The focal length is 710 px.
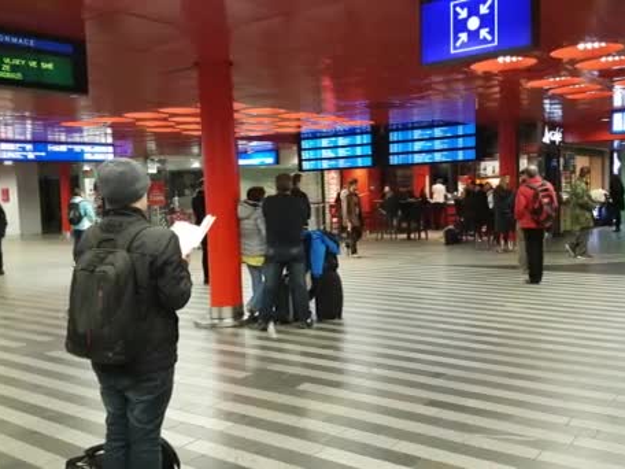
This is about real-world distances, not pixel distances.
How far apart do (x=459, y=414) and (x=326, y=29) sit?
4454mm

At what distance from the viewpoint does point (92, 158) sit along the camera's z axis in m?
20.1

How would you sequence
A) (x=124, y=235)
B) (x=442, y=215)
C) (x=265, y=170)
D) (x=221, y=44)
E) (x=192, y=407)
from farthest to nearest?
1. (x=265, y=170)
2. (x=442, y=215)
3. (x=221, y=44)
4. (x=192, y=407)
5. (x=124, y=235)

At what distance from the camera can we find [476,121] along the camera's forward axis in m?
17.2

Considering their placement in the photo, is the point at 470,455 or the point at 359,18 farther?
the point at 359,18

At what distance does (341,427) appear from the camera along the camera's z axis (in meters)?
4.33

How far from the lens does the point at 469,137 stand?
58.0 feet

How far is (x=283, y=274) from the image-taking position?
7.70 m

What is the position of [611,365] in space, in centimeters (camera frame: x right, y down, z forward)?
(239, 105, 557)

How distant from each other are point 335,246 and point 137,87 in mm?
4993

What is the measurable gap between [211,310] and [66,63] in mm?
3024

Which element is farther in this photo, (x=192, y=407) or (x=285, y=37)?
(x=285, y=37)

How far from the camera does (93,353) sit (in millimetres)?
2584

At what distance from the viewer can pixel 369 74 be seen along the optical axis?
1043 cm

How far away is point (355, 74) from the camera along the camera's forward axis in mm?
10420

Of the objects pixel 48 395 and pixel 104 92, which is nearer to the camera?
pixel 48 395

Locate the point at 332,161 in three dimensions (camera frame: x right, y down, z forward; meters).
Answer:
(0.57, -2.08, 20.14)

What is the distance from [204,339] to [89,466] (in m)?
4.07

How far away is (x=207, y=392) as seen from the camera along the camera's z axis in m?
5.24

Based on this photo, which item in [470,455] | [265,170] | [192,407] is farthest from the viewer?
[265,170]

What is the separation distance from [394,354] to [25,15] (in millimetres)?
4395

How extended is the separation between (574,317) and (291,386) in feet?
12.5

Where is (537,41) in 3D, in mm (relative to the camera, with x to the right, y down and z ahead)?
(1618, -1382, 5027)
